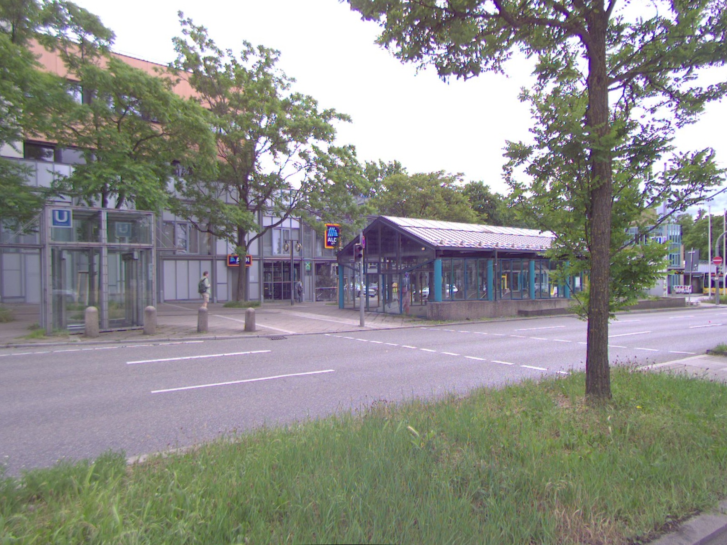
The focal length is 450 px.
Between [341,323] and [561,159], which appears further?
[341,323]

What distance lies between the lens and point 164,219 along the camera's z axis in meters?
27.5

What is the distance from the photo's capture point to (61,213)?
12.1 m

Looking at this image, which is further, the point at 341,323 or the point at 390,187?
the point at 390,187

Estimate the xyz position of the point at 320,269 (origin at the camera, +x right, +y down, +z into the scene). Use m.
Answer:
(-3.83, -0.27, 39.76)

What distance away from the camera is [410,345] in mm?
10548

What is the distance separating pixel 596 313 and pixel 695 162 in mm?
1544

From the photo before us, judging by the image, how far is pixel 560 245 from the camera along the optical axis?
485 cm

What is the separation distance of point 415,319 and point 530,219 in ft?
41.8

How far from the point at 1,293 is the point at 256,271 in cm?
1416

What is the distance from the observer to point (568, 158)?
4.17 metres

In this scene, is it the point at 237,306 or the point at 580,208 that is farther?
the point at 237,306

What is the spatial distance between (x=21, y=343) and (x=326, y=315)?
34.7 feet

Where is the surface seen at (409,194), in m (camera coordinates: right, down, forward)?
(3.17, -5.23, 31.39)

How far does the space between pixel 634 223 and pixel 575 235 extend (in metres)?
0.63

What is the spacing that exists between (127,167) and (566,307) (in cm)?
1490

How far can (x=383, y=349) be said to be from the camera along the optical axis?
9.99 meters

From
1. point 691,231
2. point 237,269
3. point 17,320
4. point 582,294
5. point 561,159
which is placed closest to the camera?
point 561,159

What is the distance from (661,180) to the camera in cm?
486

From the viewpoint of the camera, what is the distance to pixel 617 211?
189 inches

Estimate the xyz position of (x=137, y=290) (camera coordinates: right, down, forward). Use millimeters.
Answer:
(-7662, 608, 14987)

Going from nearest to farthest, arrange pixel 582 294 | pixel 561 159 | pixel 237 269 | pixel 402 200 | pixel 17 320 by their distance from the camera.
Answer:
pixel 561 159 → pixel 582 294 → pixel 17 320 → pixel 237 269 → pixel 402 200

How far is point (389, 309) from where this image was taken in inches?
842
